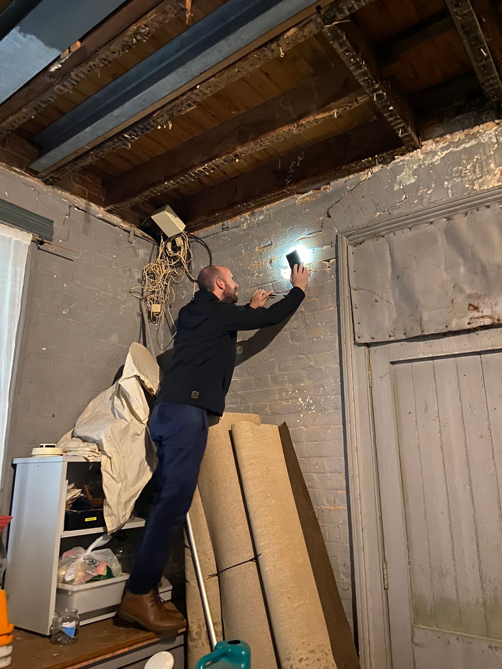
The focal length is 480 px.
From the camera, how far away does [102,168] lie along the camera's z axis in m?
3.27

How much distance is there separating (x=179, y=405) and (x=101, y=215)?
5.42 feet

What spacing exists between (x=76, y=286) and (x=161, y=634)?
6.56ft

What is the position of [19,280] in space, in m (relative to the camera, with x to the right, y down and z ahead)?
(-1.29, -0.30, 2.70)

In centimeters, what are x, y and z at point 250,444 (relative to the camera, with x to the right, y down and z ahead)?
(0, 55, 242)

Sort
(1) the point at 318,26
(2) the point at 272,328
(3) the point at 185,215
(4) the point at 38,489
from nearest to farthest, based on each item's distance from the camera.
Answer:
(1) the point at 318,26
(4) the point at 38,489
(2) the point at 272,328
(3) the point at 185,215

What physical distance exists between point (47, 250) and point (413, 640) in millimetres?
2807

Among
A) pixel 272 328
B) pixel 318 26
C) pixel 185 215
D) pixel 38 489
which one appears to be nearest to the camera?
pixel 318 26

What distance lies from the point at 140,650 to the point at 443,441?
5.34 ft

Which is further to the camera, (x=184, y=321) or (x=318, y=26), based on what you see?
(x=184, y=321)

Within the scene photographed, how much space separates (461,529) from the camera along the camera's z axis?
214cm

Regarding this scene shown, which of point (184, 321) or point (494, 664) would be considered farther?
point (184, 321)

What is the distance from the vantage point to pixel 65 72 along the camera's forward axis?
213cm

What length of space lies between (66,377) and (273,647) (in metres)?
1.81

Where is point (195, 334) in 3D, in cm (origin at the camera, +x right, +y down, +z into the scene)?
(-30, 0, 259)

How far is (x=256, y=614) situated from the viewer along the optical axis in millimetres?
2113

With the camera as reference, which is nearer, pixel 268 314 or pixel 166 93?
pixel 166 93

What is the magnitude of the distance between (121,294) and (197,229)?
74 centimetres

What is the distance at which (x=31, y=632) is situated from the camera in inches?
84.5

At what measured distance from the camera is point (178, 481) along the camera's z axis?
2236 millimetres

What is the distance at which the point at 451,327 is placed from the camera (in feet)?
7.64

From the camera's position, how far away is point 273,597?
82.0 inches

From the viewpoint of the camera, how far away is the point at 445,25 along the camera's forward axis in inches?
85.7
